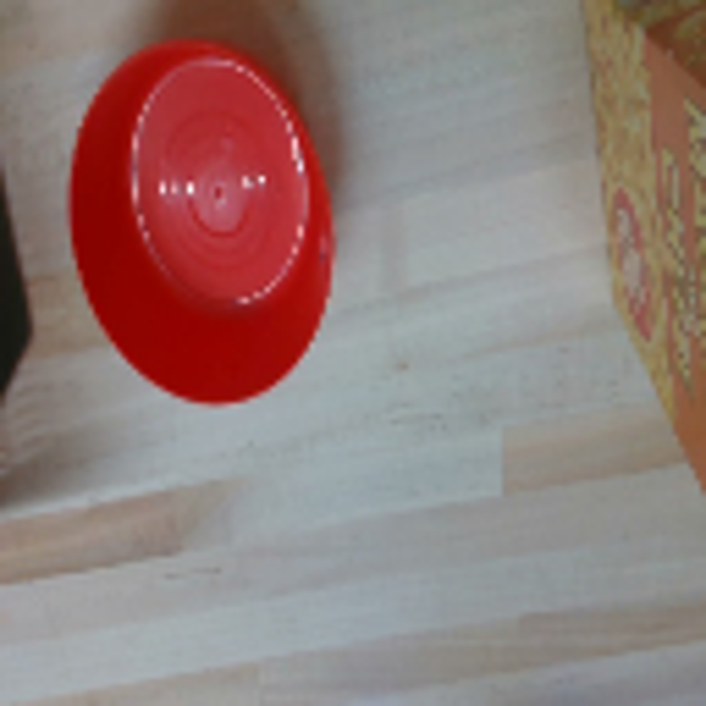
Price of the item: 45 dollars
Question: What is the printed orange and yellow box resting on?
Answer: A light wooden surface

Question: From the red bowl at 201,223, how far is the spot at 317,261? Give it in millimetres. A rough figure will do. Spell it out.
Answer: Sixty-seven millimetres.

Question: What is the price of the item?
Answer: 45 dollars

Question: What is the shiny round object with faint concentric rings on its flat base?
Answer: It is a red plastic bowl turned upside down.

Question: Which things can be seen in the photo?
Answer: Red bowl, printed box, dark object, wooden surface

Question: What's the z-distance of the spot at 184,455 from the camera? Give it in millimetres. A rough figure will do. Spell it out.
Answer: Four hundred seventeen millimetres.

